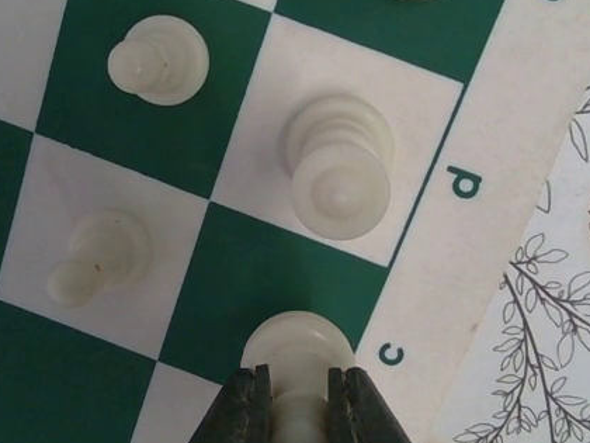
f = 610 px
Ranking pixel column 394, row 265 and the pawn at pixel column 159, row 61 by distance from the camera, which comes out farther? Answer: pixel column 394, row 265
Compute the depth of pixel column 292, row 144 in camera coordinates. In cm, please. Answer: 11.1 centimetres
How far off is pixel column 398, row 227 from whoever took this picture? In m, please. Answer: 0.117 metres
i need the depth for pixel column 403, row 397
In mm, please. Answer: 127 millimetres
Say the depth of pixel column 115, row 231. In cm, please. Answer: 11.6 centimetres
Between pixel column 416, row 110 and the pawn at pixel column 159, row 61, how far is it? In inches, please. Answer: 1.8 inches
